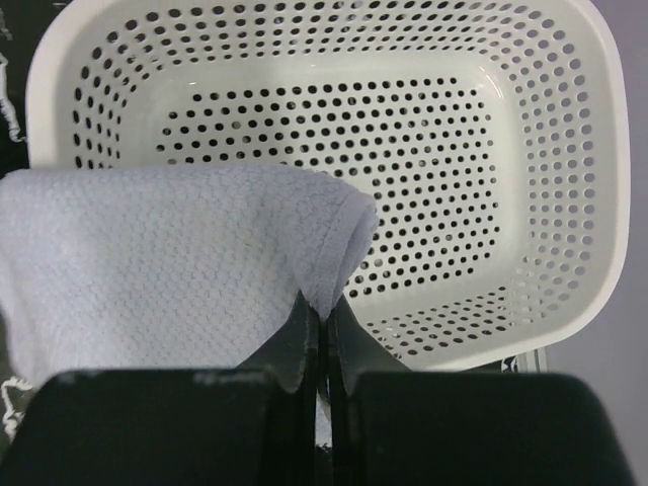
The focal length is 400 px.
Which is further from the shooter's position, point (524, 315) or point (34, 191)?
point (524, 315)

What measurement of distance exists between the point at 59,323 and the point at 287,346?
0.14 metres

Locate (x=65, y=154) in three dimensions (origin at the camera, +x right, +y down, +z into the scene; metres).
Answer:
(-0.130, -0.046, 0.195)

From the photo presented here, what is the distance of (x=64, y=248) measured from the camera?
16.4cm

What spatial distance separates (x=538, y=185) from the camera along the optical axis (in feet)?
1.07

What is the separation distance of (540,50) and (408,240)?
6.64 inches

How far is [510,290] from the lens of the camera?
0.32m

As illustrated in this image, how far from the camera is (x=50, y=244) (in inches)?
6.43

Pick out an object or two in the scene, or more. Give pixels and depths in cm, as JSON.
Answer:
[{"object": "white basket", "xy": [567, 203], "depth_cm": 30.8}, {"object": "white towel", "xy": [163, 263], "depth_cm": 16.2}]

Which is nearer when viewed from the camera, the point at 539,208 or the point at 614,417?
the point at 539,208

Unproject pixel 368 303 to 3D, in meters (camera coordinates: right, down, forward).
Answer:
(0.032, 0.044, 0.315)

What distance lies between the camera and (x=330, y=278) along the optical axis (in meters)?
0.13

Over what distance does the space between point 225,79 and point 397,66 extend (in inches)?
5.13

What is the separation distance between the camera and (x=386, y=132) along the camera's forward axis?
0.31 metres

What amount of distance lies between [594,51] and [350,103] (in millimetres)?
167

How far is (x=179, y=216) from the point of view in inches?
6.19

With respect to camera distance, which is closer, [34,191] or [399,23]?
[34,191]

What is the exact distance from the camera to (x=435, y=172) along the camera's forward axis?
0.32 metres
